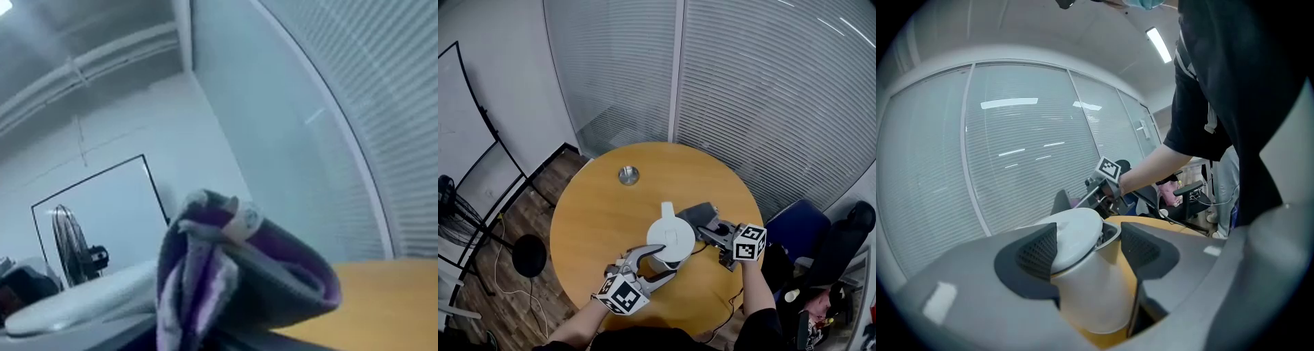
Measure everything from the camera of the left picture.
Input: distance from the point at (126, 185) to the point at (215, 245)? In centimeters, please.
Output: Close to 158.9cm.
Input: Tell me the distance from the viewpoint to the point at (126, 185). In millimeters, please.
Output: 1503mm from the camera.
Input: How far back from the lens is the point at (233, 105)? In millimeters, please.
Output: Maybe 1339mm.
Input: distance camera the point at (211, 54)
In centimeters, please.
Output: The depth is 132.0cm.
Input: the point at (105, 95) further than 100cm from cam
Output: Yes.
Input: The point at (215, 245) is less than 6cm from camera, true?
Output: No.
